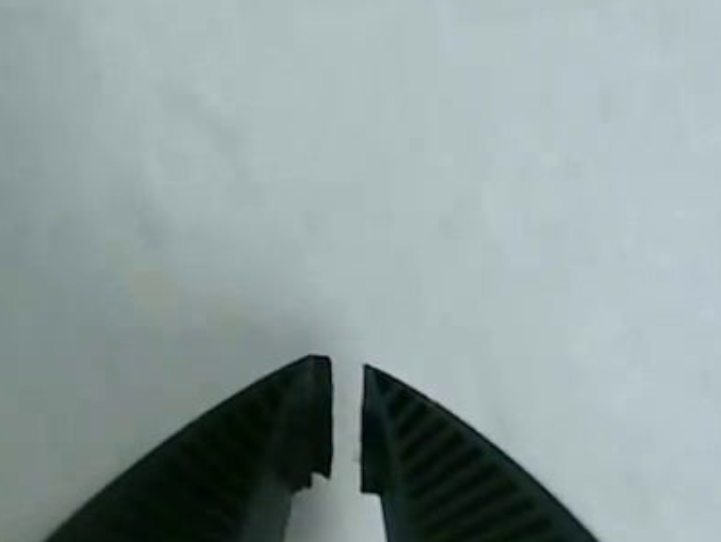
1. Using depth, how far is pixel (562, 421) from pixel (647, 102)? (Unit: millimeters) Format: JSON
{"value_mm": 58}
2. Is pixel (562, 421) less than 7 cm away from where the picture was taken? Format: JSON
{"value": false}
